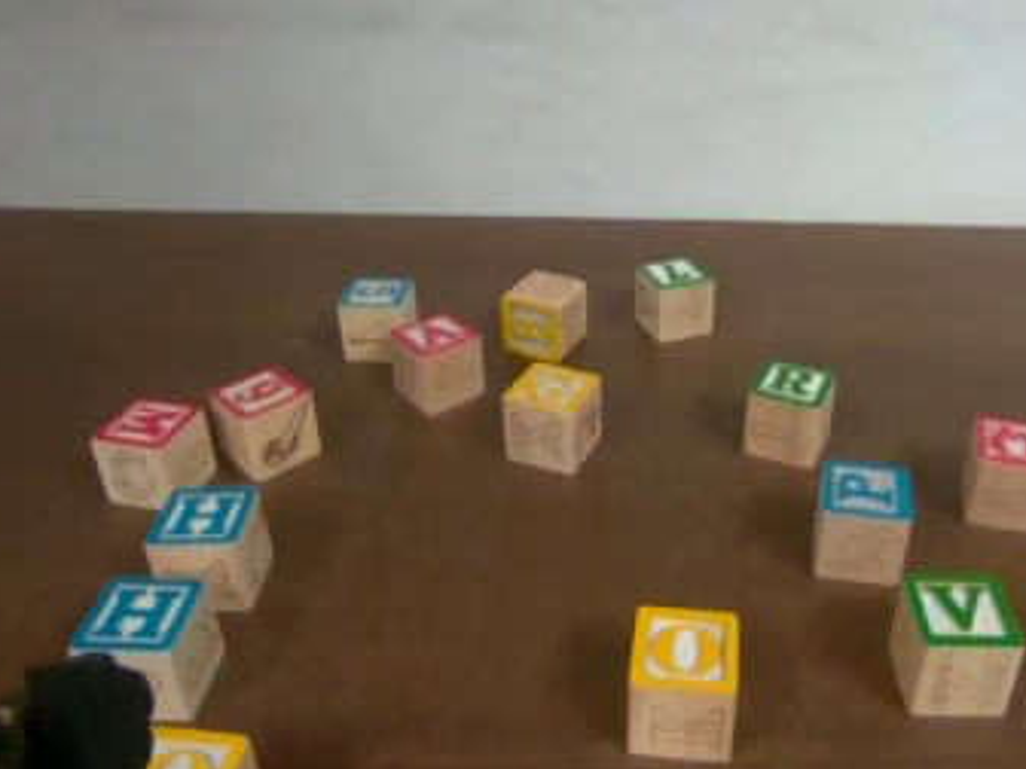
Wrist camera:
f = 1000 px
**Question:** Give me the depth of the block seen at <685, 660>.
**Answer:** About 28 centimeters from the camera.

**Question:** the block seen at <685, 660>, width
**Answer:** 3 centimeters or so.

